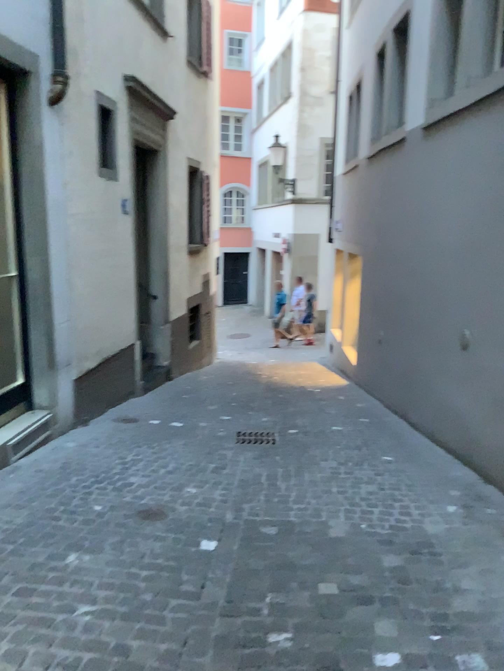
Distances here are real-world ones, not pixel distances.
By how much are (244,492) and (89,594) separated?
4.84 ft

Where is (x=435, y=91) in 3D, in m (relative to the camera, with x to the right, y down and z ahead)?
(1.57, -2.02, 4.73)

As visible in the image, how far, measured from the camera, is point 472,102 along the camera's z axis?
13.6ft

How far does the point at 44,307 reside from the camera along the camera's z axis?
454 centimetres

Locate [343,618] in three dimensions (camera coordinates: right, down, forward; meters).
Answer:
(0.38, 1.19, 2.27)

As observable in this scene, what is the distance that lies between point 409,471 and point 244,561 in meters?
1.86

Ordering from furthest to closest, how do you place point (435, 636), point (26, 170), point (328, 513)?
point (26, 170) > point (328, 513) > point (435, 636)

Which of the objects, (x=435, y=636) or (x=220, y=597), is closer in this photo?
(x=435, y=636)

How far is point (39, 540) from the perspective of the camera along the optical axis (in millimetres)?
2836

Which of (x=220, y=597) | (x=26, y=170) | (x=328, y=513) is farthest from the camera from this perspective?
(x=26, y=170)

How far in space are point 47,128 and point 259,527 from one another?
11.2ft

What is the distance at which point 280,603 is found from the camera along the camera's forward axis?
2385mm

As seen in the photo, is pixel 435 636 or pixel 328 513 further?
pixel 328 513

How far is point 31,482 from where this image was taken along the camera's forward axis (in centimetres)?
364

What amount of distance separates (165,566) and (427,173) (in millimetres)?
3973

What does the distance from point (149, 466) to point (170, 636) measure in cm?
203

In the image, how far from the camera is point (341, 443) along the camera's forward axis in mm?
4926

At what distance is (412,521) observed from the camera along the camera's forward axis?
3.26 meters

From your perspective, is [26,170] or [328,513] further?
[26,170]

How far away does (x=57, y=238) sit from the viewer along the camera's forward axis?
4.57m

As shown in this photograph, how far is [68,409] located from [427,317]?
10.8 ft

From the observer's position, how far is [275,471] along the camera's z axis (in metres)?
4.14

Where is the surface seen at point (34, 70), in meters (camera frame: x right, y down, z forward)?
(-1.64, -1.95, 4.20)
